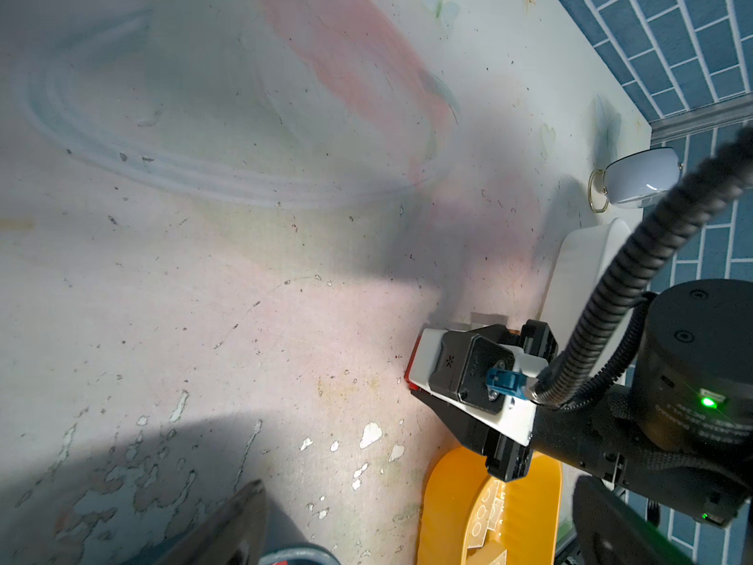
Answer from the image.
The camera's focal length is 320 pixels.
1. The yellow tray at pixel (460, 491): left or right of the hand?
right
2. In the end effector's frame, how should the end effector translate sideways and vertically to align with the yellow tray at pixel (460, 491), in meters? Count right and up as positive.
[0.04, -0.16]
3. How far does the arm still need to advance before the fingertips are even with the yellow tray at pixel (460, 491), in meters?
0.11
